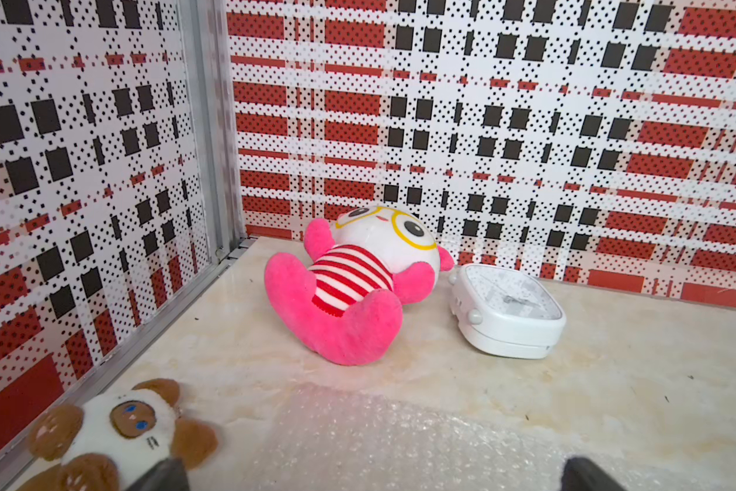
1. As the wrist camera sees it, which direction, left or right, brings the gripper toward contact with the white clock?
right
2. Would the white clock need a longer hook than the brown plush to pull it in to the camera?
yes
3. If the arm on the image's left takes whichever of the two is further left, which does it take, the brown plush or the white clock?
the brown plush
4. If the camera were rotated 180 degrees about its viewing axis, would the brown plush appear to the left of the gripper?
no
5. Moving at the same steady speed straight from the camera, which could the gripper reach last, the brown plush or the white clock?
the white clock
